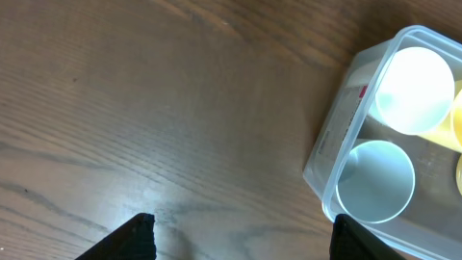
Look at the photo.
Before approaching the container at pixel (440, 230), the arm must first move 258 mm right and 228 mm down.
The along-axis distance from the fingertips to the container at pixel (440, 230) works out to 222 mm.
